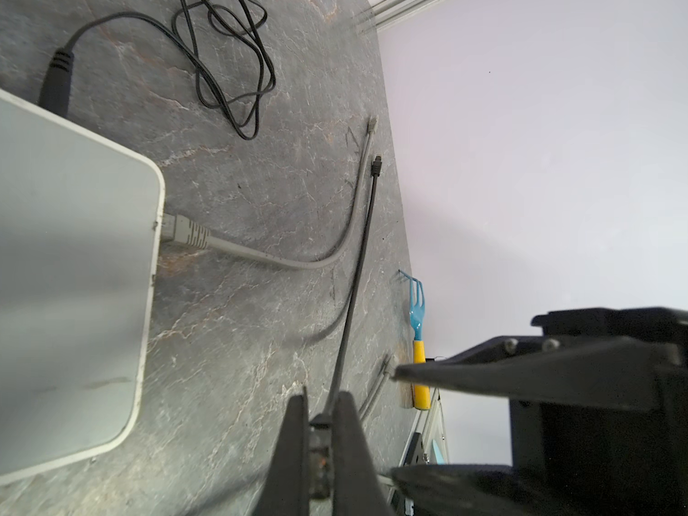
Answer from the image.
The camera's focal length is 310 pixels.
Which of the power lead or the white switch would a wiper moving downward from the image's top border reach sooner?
the power lead
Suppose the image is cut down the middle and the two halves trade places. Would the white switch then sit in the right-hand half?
yes
